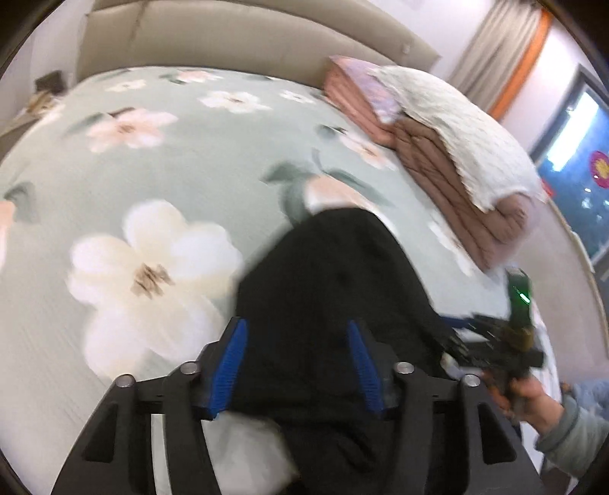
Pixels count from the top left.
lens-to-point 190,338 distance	17.2cm
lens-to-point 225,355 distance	8.4cm
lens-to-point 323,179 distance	40.3cm
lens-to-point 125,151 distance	26.6cm
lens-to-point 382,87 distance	66.3cm
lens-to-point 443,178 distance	55.5cm
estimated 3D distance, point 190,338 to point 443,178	69.5cm
